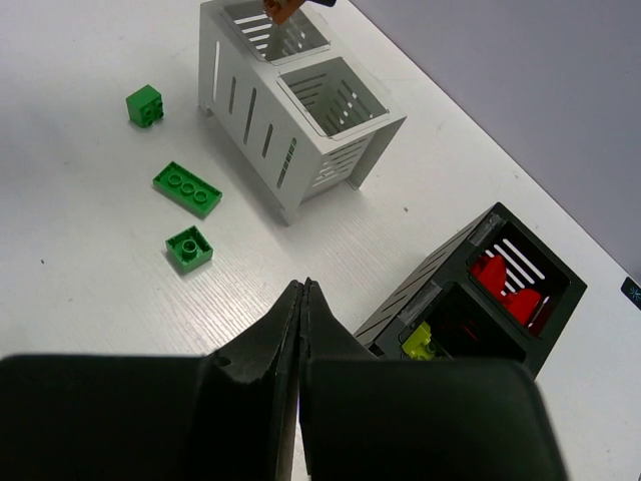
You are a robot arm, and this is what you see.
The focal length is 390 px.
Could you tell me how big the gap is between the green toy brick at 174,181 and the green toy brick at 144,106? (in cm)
5.7 centimeters.
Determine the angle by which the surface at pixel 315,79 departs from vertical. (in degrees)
0 degrees.
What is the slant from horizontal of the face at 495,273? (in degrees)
32 degrees.
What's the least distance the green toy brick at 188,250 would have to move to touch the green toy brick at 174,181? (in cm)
1.9 centimeters.
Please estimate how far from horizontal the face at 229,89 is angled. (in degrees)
88 degrees.
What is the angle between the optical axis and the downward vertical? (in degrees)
30 degrees.
